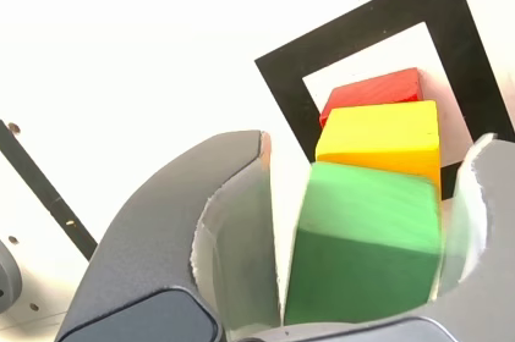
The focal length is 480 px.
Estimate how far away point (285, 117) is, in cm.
24.8
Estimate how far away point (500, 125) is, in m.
0.220
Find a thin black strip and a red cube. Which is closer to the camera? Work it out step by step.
Thin black strip: pixel (3, 137), depth ≈ 31.0 cm
Red cube: pixel (399, 87), depth ≈ 20.1 cm
Depths: 20.1 < 31.0
Closer: red cube
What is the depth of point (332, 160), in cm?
16.0
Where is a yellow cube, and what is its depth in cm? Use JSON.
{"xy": [390, 137], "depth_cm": 15.9}
